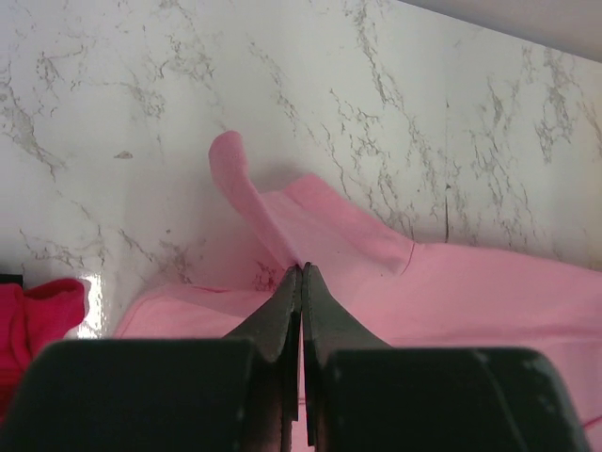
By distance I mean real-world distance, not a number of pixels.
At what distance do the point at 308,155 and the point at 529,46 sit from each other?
12.12 inches

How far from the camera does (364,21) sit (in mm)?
335

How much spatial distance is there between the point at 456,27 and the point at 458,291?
0.269 m

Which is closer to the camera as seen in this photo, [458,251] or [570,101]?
[458,251]

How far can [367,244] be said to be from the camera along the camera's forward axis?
316 mm

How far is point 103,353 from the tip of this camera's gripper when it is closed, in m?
0.116

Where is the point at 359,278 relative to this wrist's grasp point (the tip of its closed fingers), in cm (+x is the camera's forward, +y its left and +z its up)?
(15.8, -4.6, -2.4)

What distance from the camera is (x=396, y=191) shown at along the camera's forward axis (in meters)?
0.349

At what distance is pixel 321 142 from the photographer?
320 millimetres

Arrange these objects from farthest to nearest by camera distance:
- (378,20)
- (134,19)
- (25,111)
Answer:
(378,20), (134,19), (25,111)

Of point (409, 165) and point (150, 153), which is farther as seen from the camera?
point (409, 165)

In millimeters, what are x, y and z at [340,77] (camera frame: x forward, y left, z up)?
(327, -31, 133)

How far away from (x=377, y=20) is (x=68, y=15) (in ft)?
0.825

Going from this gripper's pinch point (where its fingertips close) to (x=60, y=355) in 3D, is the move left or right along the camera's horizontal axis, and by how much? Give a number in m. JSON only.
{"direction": "left", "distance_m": 0.022}

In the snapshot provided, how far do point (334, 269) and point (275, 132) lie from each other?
122mm

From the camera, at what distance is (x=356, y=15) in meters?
0.332

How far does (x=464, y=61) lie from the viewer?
0.380m

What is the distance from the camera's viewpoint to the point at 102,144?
0.257 m

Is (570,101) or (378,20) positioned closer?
(378,20)

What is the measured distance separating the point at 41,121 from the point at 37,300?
4.67 inches

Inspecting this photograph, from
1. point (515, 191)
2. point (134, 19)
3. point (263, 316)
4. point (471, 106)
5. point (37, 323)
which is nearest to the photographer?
point (263, 316)

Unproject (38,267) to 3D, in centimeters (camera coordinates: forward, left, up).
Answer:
(24.4, 17.9, -2.7)

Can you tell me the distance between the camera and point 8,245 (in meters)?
0.238

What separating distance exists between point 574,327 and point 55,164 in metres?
0.532

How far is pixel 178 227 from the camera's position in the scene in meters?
0.276

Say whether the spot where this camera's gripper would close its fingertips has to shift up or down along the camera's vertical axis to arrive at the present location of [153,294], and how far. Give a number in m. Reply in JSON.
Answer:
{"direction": "down", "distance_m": 0.030}

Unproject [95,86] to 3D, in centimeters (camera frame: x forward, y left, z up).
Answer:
(25.5, 14.8, 9.9)
